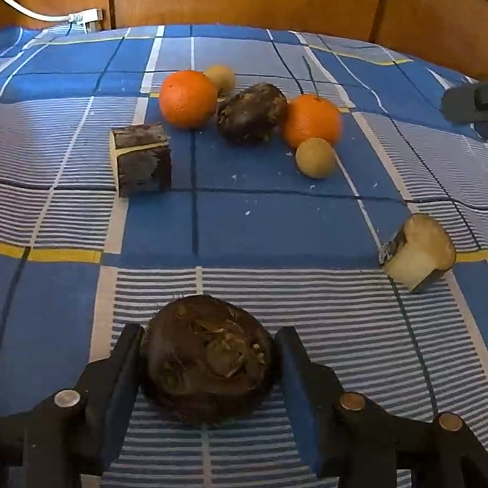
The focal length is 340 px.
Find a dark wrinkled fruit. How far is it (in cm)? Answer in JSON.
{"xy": [209, 357], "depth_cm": 9.8}
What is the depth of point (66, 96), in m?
0.24
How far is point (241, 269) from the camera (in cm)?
14.8
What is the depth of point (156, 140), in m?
0.15
